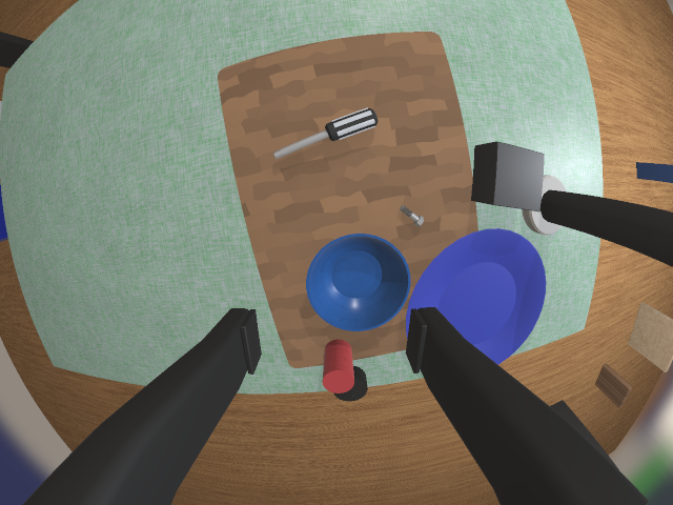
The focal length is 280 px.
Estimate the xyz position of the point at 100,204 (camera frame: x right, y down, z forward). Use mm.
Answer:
(-389, -79, 332)

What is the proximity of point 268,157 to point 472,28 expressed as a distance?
0.349 metres

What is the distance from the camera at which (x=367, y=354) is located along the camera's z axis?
39.4cm

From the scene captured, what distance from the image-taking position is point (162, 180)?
326 mm

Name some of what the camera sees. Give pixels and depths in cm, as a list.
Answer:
- screwdriver [335, 129]: 29.1 cm
- plate [486, 289]: 36.4 cm
- cap [358, 387]: 37.8 cm
- bowl [358, 282]: 35.9 cm
- box [508, 176]: 26.9 cm
- cylinder [338, 366]: 32.4 cm

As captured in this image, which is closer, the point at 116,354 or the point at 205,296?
the point at 205,296

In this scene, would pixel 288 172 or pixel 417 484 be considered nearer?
pixel 288 172

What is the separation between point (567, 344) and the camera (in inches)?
52.51

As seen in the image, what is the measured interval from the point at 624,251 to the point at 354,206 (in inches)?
84.77

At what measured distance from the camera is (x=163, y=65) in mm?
280

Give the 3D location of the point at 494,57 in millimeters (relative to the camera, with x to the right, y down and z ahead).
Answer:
(227, -280, 279)

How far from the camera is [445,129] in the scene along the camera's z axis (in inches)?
12.25

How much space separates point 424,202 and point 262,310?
265 mm

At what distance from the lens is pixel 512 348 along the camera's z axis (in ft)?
1.237

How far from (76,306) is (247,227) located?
0.451 meters

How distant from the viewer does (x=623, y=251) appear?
45.94 inches

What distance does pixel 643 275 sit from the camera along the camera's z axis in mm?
1218

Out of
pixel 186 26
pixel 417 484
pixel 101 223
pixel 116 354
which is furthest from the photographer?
pixel 417 484
